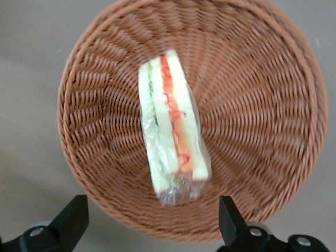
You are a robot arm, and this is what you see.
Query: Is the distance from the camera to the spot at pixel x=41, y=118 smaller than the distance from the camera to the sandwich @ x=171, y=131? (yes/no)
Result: No
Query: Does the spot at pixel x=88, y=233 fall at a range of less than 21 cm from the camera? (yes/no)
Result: No
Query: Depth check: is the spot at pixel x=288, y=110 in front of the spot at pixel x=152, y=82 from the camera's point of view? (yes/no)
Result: No
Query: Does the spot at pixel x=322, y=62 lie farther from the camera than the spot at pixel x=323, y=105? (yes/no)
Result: Yes
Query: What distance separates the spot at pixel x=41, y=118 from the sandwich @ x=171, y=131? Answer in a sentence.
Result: The segment joining the spot at pixel x=41, y=118 and the sandwich @ x=171, y=131 has a length of 21.5 cm.
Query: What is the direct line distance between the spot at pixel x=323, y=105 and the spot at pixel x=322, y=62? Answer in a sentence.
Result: The straight-line distance between the spot at pixel x=323, y=105 and the spot at pixel x=322, y=62 is 7.6 cm.
